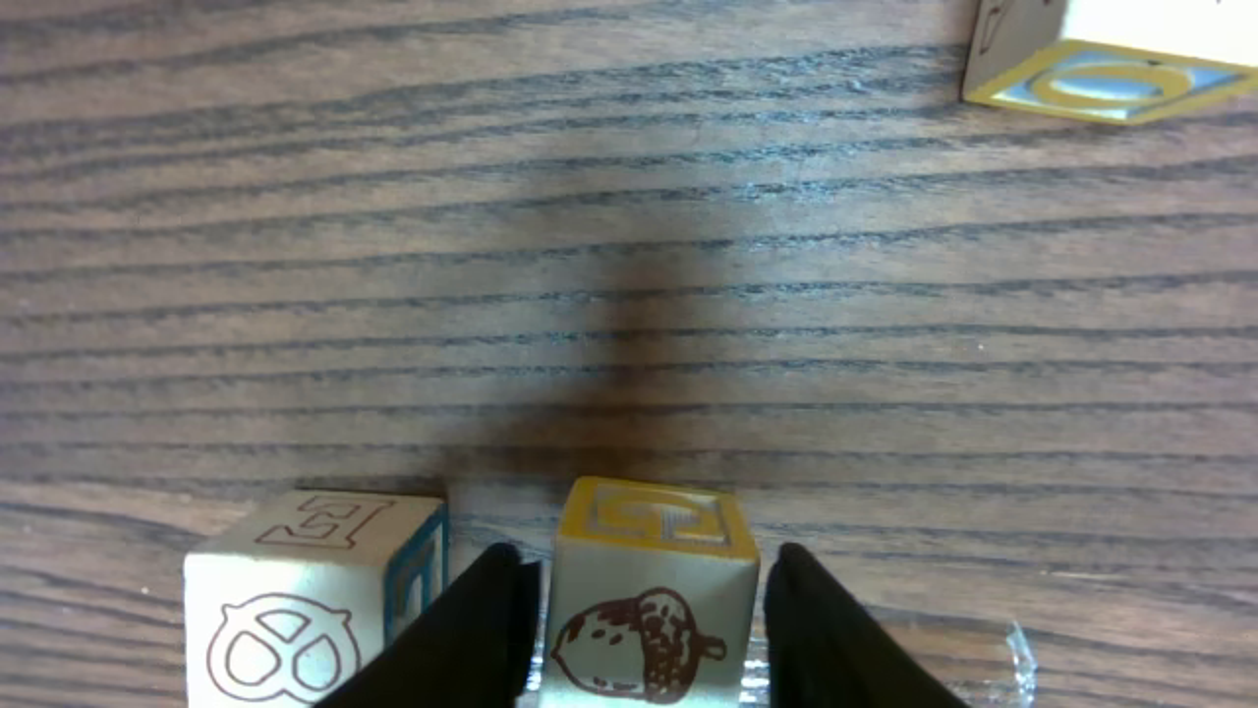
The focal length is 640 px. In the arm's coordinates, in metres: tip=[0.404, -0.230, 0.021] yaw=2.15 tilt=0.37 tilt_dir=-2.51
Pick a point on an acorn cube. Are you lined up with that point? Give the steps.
Acorn cube: at (653, 626)
Going straight down, the gripper lands at: (624, 581)
Gap right in the image ≈ 0.004 m
Gap up in the image ≈ -0.003 m
Image right, in the arm's axes = (cos(yaw), sin(yaw)) = (cos(2.15), sin(2.15)) = (-0.547, 0.837)
Image up, in the arm's axes = (-sin(yaw), cos(yaw)) = (-0.837, -0.547)
Move = gap right × image right + gap up × image up = 0.004 × (-0.547, 0.837) + (-0.003) × (-0.837, -0.547) = (0.000, 0.005) m
Target = tip + move = (0.404, -0.230) + (0.000, 0.005) = (0.404, -0.225) m
Distance to move = √(0.000² + 0.005²) = 0.005 m
Lined up (within 0.02 m)? 0.005 < 0.02, so yes
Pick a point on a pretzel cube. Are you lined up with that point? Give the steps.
Pretzel cube: at (295, 614)
Going straight down, the gripper lands at: (624, 581)
Gap right in the image ≈ -0.047 m
Gap up in the image ≈ -0.005 m
Image right, in the arm's axes = (cos(yaw), sin(yaw)) = (cos(2.15), sin(2.15)) = (-0.547, 0.837)
Image up, in the arm's axes = (-sin(yaw), cos(yaw)) = (-0.837, -0.547)
Move = gap right × image right + gap up × image up = -0.047 × (-0.547, 0.837) + (-0.005) × (-0.837, -0.547) = (0.030, -0.037) m
Target = tip + move = (0.404, -0.230) + (0.030, -0.037) = (0.434, -0.267) m
Distance to move = √(0.030² + (-0.037)²) = 0.048 m
Lined up (within 0.02 m)? 0.048 ≥ 0.02, so no
